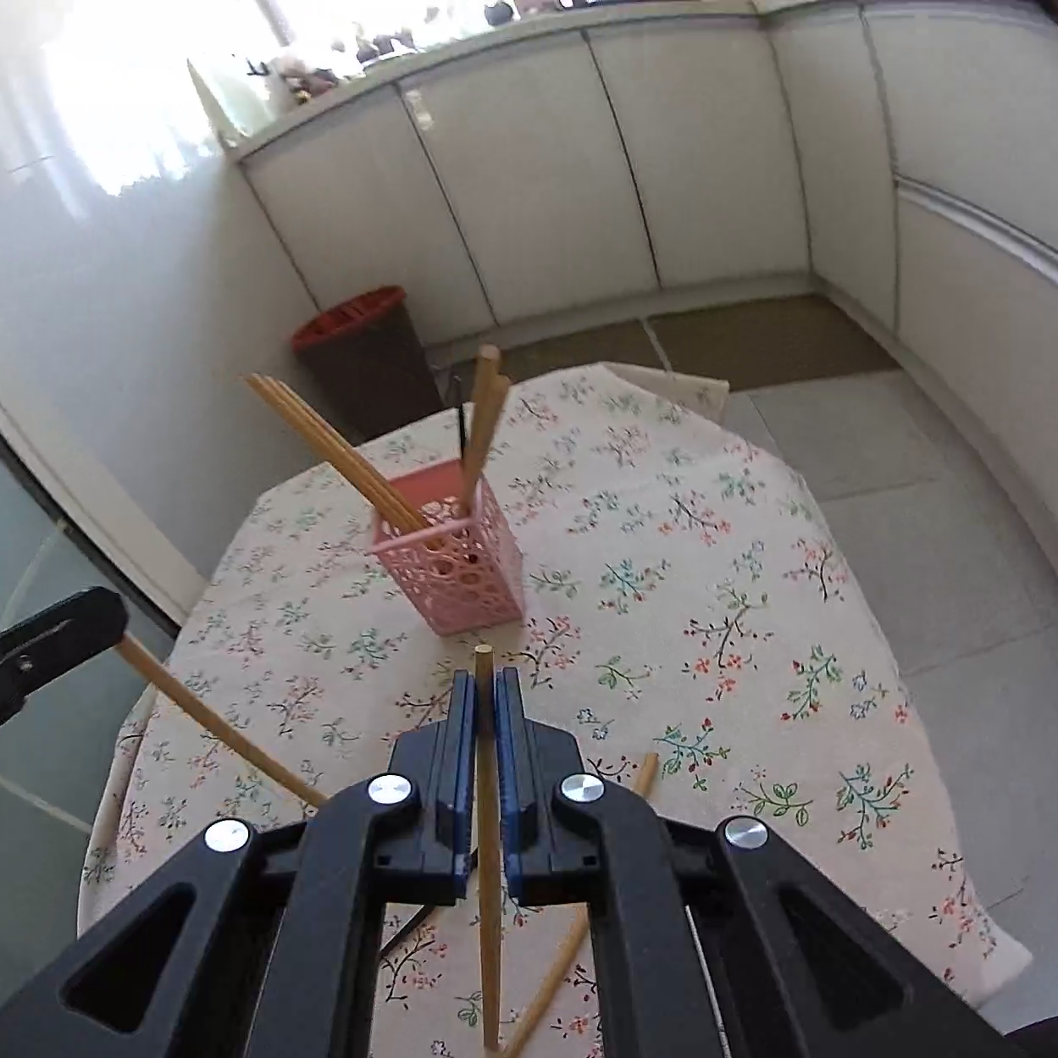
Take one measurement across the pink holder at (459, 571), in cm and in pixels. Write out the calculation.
True span ≈ 12.0 cm
Edge pixels: (410, 474), (480, 627)
Span in pixels = √((480 − 410)² + (627 − 474)²) = 168 px
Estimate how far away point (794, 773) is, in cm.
23.2
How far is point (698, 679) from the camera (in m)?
0.293
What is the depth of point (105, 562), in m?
0.448
